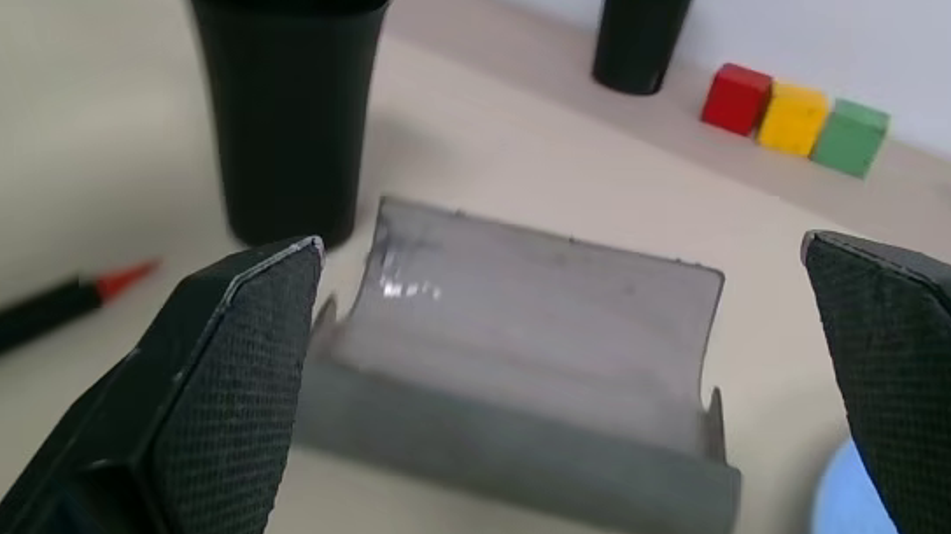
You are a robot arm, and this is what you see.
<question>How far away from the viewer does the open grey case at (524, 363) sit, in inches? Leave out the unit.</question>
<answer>10.7</answer>
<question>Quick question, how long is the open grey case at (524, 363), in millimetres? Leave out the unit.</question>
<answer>159</answer>
